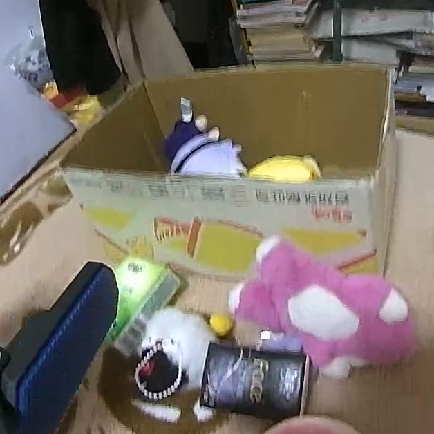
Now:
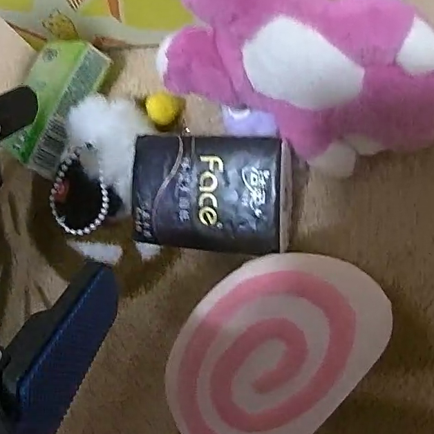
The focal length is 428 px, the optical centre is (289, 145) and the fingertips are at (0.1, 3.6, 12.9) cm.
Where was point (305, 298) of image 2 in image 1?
out of view
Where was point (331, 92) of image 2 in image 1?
[339, 331]
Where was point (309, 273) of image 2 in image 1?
[321, 425]
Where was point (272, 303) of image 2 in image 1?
out of view
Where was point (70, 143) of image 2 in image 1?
[150, 336]
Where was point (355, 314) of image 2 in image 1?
out of view
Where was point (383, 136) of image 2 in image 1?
[368, 357]
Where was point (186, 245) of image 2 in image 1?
[235, 412]
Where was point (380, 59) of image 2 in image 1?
[369, 314]
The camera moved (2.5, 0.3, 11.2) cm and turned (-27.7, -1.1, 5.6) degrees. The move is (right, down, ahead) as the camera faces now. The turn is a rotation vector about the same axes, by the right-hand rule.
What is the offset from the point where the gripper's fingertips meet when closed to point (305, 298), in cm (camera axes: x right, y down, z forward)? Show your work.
In image 1: out of view, so can't triangulate
Depth ≈ 11.6 cm
Right of the camera ≈ 0.4 cm
Down from the camera ≈ 4.3 cm
Offset = (right, down, depth) - fingertips = (0.4, 4.3, 11.6) - (0.1, 3.6, 12.9) = (0.3, 0.7, -1.3) cm
Between the fingers? yes
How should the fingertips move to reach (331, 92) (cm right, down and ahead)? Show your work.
In image 1: (339, 331)
Lens distortion: too large to triangulate
Depth ≈ 15.3 cm
Right of the camera = (x - centre x) * depth / focal length = (331 - 289) * 15.3 / 428 = 1.5 cm
Down from the camera = (y - centre y) * depth / focal length = (92 - 145) * 15.3 / 428 = -1.9 cm
Offset = (right, down, depth) - fingertips = (1.5, -1.9, 15.3) - (0.1, 3.6, 12.9) = (1.4, -5.5, 2.4) cm
Between the fingers? no
